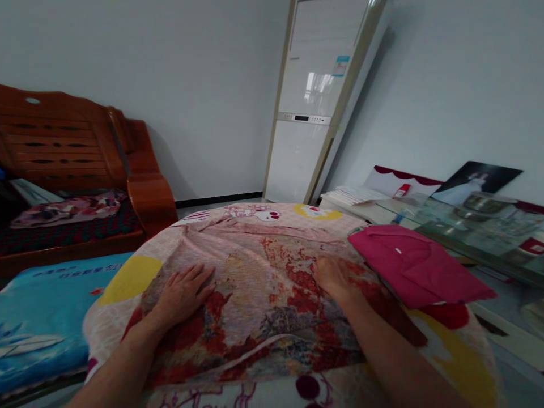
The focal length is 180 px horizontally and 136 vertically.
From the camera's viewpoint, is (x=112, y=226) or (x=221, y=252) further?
(x=112, y=226)

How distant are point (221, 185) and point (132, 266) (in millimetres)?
1434

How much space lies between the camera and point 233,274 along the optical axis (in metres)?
0.429

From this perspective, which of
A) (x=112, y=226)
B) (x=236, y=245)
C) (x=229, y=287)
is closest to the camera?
(x=229, y=287)

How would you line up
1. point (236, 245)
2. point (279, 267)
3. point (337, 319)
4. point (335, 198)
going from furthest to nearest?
point (335, 198)
point (236, 245)
point (279, 267)
point (337, 319)

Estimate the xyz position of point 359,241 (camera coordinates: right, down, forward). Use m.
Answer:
(0.272, 0.153, 0.542)

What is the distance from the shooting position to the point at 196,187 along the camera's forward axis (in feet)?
5.979

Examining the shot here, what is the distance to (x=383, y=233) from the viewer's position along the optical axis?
1.695 feet

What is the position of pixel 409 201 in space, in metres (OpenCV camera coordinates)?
(0.954, -0.025, 1.221)

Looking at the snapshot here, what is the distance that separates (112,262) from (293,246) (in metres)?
0.553

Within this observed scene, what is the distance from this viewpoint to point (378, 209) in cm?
109.1

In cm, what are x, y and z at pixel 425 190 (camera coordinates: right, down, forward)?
(103.5, -12.1, 119.4)

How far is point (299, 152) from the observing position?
5.971 ft

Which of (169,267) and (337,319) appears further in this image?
(169,267)

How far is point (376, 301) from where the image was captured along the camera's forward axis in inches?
15.40

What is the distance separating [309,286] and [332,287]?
82 mm

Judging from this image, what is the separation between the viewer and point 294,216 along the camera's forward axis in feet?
2.461

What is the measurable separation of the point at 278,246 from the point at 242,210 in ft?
0.962

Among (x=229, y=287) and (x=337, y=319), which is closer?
(x=337, y=319)

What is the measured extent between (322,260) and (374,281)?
0.177m

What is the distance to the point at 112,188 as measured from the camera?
109.8 centimetres

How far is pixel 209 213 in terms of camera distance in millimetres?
698

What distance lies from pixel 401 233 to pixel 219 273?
513 millimetres
